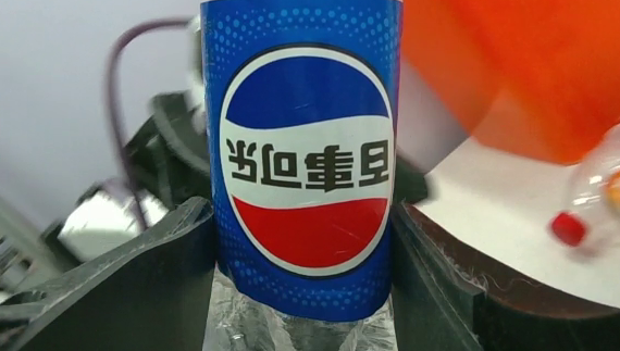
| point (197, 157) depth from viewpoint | 247 millimeters |
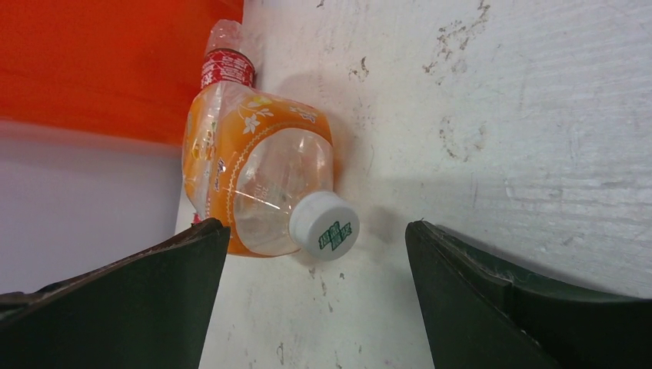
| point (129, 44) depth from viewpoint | 369 millimeters |
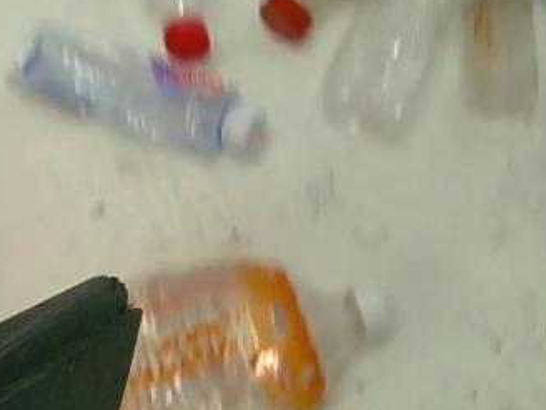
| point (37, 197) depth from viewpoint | 511 millimeters |
